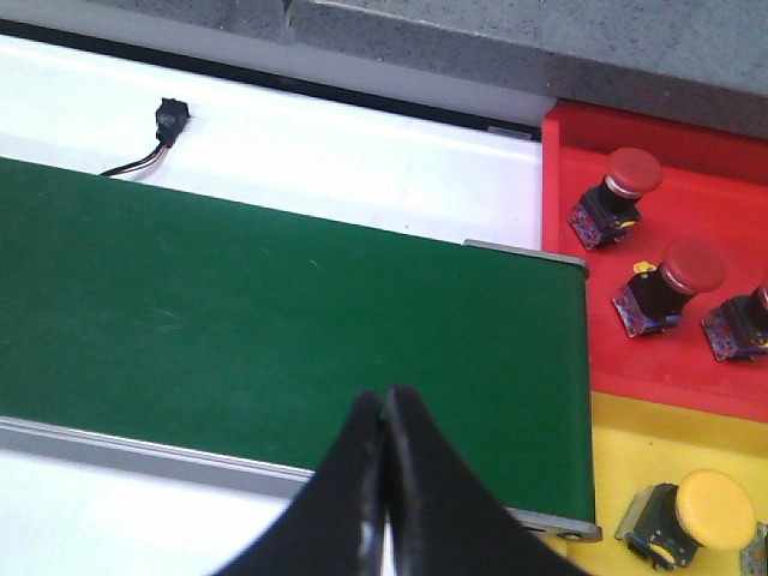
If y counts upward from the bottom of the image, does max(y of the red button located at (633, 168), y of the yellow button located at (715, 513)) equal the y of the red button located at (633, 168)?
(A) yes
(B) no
(A) yes
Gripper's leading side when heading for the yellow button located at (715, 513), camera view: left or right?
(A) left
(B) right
(B) right
